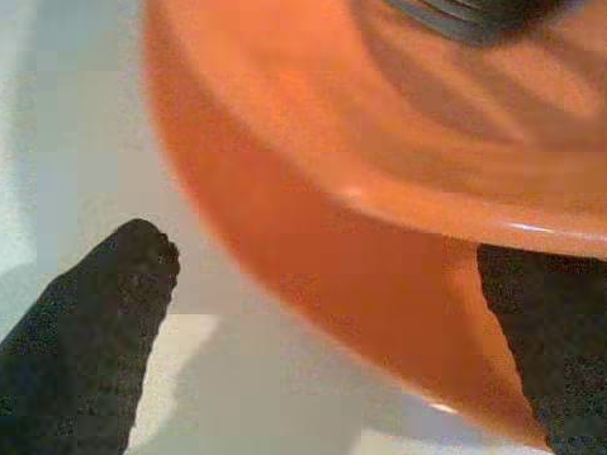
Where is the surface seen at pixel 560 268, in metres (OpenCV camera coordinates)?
(0.038, 0.006, 0.077)

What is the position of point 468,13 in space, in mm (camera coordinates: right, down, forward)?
(47, -61, 145)

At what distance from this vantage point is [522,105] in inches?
5.16

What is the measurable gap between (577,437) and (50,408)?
71 mm

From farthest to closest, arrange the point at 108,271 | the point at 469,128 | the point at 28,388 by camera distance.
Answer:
the point at 469,128, the point at 108,271, the point at 28,388

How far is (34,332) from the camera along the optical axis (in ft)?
0.212

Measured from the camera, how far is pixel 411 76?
0.135 metres

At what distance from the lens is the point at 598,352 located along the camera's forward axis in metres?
0.070

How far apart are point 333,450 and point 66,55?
0.522 feet

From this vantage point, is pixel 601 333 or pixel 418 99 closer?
pixel 601 333

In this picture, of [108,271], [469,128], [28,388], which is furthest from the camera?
[469,128]

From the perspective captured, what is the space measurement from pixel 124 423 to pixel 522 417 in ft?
0.225

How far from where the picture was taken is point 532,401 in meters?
0.084

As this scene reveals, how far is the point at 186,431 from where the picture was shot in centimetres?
12.1

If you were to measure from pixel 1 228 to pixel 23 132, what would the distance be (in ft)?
0.114

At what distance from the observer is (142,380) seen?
0.086 m

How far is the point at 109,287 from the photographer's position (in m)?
0.078

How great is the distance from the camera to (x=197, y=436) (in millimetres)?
120

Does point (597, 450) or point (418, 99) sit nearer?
point (597, 450)

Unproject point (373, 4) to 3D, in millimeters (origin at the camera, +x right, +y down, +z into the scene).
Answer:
(20, -64, 146)

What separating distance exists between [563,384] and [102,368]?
2.63 inches

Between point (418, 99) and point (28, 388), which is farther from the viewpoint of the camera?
point (418, 99)
